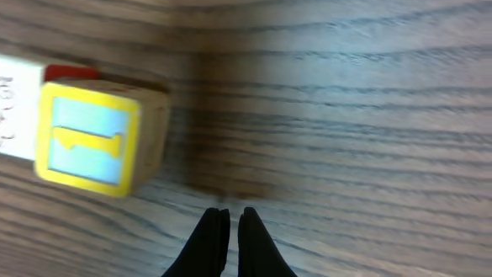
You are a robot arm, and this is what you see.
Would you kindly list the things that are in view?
Yellow-rimmed block, white and red item, wood-grain surface, dark gripper tips
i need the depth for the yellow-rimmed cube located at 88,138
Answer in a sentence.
The estimated depth of the yellow-rimmed cube located at 88,138 from the camera is 7.8 cm.
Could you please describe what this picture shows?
A wooden block with a yellow-bordered, light blue face sits on a wood-grain surface beside a partly visible white and red item, with dark gripper tips at the bottom edge.
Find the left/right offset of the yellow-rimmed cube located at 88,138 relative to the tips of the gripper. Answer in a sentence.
The horizontal offset in the image from the tool tip to the yellow-rimmed cube located at 88,138 is 3.8 cm left.
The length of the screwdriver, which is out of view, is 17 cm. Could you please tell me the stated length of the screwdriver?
The screwdriver is stated to be 17 cm long.
